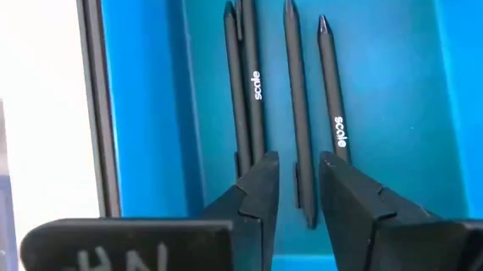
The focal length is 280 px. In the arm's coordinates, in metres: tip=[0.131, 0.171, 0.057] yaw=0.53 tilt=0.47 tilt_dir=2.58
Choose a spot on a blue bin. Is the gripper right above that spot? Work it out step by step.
Blue bin: at (435, 24)
Going straight down, the gripper lands at: (313, 158)
Offset right in the picture ≈ 0.073 m
Offset up in the picture ≈ 0.079 m
Picture right, in the arm's axes = (cos(yaw), sin(yaw)) = (cos(0.53), sin(0.53)) = (0.863, 0.506)
Picture up, in the arm's axes = (-sin(yaw), cos(yaw)) = (-0.506, 0.863)
Move = offset right · picture right + offset up · picture up = 0.073 · (0.863, 0.506) + 0.079 · (-0.506, 0.863) = (0.023, 0.105) m
Goal = tip + move = (0.131, 0.171) + (0.023, 0.105) = (0.154, 0.276) m
Distance to move = √(0.023² + 0.105²) = 0.107 m
Lined up (within 0.02 m)? 0.107 ≥ 0.02, so no
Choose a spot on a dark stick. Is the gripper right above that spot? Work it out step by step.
Dark stick: at (303, 166)
Going straight down, the gripper lands at: (313, 158)
Offset right in the picture ≈ -0.006 m
Offset up in the picture ≈ -0.005 m
Picture right, in the arm's axes = (cos(yaw), sin(yaw)) = (cos(0.53), sin(0.53)) = (0.863, 0.506)
Picture up, in the arm's axes = (-sin(yaw), cos(yaw)) = (-0.506, 0.863)
Move = offset right · picture right + offset up · picture up = -0.006 · (0.863, 0.506) + (-0.005) · (-0.506, 0.863) = (-0.003, -0.007) m
Goal = tip + move = (0.131, 0.171) + (-0.003, -0.007) = (0.128, 0.164) m
Distance to move = √((-0.003)² + (-0.007)²) = 0.008 m
Lined up (within 0.02 m)? 0.008 < 0.02, so yes
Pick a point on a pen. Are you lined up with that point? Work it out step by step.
Pen: at (240, 131)
Going straight down, the gripper lands at: (313, 158)
Offset right in the picture ≈ -0.048 m
Offset up in the picture ≈ 0.018 m
Picture right, in the arm's axes = (cos(yaw), sin(yaw)) = (cos(0.53), sin(0.53)) = (0.863, 0.506)
Picture up, in the arm's axes = (-sin(yaw), cos(yaw)) = (-0.506, 0.863)
Move = offset right · picture right + offset up · picture up = -0.048 · (0.863, 0.506) + 0.018 · (-0.506, 0.863) = (-0.051, -0.009) m
Goal = tip + move = (0.131, 0.171) + (-0.051, -0.009) = (0.080, 0.162) m
Distance to move = √((-0.051)² + (-0.009)²) = 0.052 m
Lined up (within 0.02 m)? 0.052 ≥ 0.02, so no
